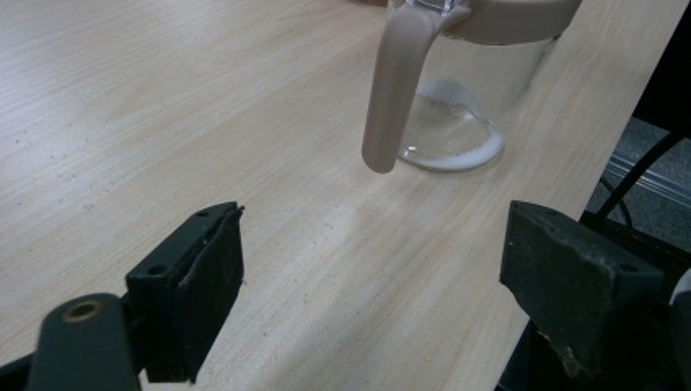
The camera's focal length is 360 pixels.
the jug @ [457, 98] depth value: 0.16 m
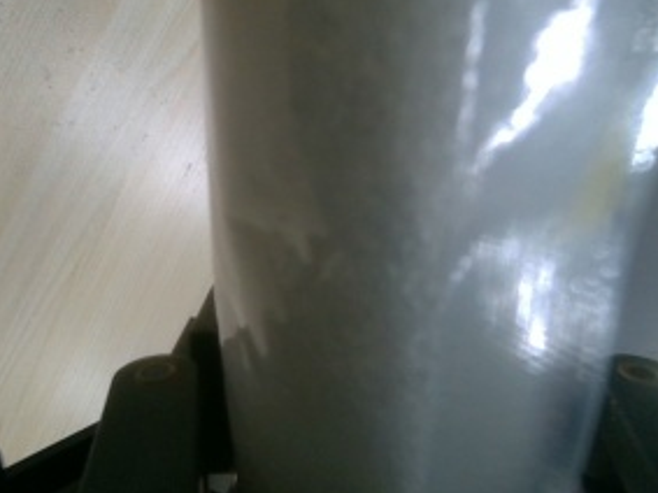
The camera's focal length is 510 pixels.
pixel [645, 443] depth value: 0.06 m
